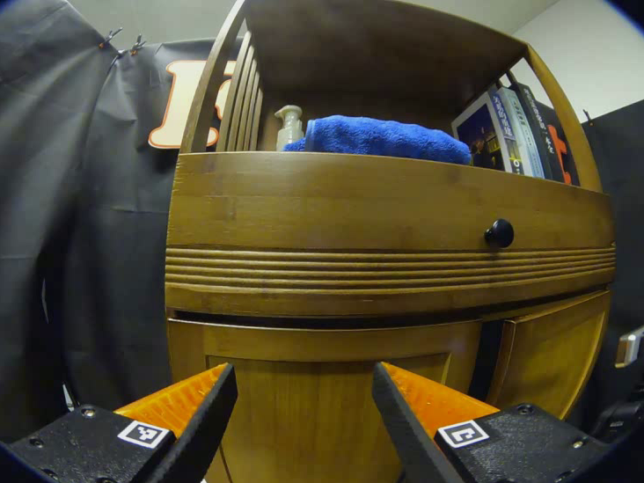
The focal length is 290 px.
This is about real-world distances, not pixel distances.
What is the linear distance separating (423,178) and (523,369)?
0.252 meters

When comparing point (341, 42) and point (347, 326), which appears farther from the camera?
point (341, 42)

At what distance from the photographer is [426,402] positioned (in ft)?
0.326

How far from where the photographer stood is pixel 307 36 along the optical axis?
1.365ft

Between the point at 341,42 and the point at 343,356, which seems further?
the point at 341,42

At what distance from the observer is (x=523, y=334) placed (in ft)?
0.696

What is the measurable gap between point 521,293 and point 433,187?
14.2cm

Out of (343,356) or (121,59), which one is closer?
(343,356)

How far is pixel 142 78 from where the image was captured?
1.752 ft

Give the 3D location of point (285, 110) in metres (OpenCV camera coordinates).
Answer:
(-0.063, -0.270, 0.457)

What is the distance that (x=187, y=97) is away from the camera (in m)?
0.552

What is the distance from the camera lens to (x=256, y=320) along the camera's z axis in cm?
21.0

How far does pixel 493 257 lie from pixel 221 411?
240 mm

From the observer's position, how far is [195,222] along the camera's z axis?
0.665 ft

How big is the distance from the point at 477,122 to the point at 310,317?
0.518 meters

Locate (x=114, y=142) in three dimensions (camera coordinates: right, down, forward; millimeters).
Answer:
(-488, -267, 496)

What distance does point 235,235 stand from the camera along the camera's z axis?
0.204m

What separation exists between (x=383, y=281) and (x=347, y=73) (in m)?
0.568

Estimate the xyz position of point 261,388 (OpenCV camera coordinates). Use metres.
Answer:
(-0.049, 0.143, 0.207)

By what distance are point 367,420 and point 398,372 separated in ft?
0.451

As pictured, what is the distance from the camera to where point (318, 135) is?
0.253 m
